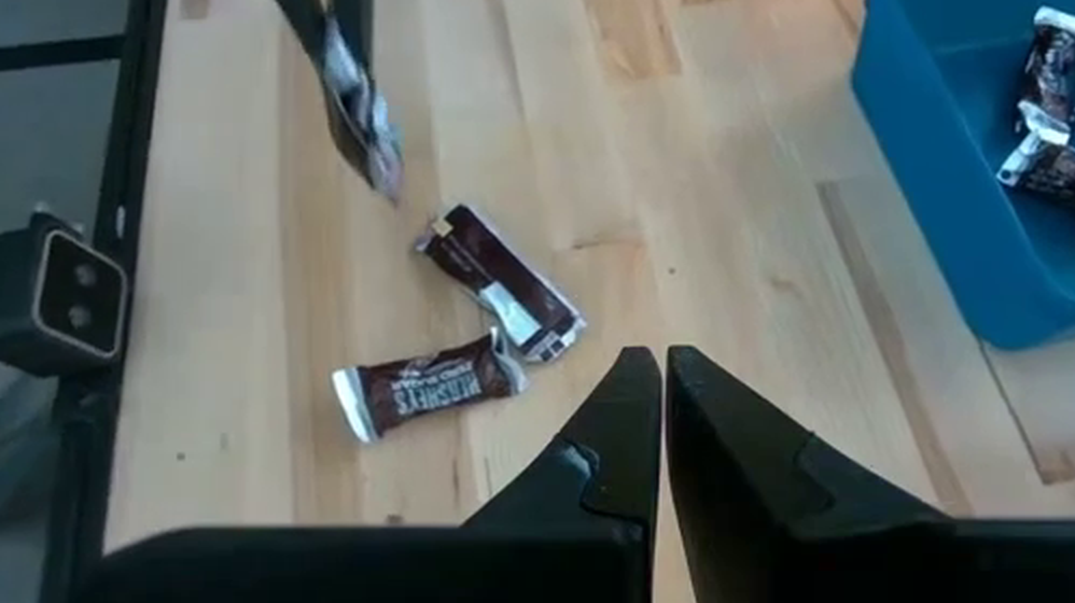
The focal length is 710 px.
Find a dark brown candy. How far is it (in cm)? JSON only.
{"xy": [393, 390], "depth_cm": 27.9}
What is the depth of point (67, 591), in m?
0.253
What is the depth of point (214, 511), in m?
0.269
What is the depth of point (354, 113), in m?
0.255
